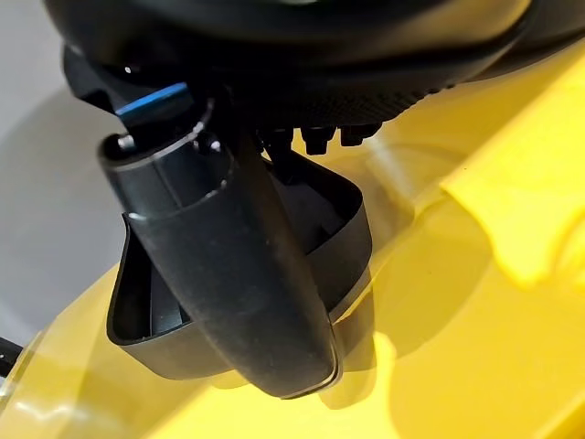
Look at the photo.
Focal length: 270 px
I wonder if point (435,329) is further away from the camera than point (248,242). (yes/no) Yes.
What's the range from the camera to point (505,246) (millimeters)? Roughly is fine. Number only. 119
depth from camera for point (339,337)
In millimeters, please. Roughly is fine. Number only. 134
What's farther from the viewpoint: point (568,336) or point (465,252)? point (465,252)
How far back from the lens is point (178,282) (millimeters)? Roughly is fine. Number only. 65
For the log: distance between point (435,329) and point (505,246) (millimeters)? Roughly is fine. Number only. 48
